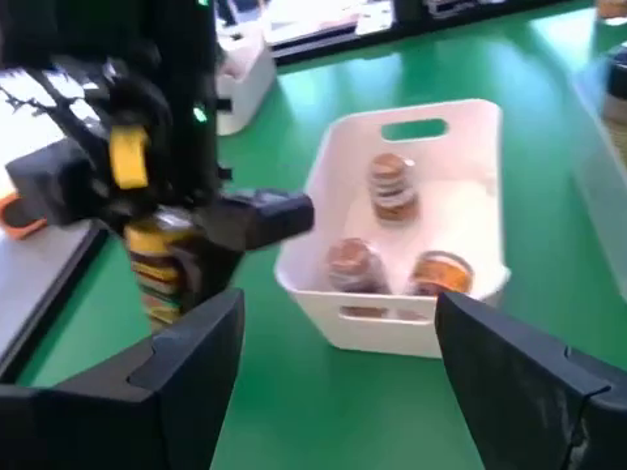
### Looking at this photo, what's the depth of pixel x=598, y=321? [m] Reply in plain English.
Looking through the camera, pixel x=598, y=321 is about 0.277m away.

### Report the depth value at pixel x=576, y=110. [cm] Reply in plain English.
The depth of pixel x=576, y=110 is 32.8cm.

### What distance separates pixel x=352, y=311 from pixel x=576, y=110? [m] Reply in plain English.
Pixel x=576, y=110 lies at a distance from pixel x=352, y=311 of about 0.235m.

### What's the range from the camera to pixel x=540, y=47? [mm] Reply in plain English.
From the viewpoint of this photo, pixel x=540, y=47 is 521mm away.

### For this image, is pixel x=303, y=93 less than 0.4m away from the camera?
No.

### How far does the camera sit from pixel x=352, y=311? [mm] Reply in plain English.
Pixel x=352, y=311 sits 276mm from the camera.

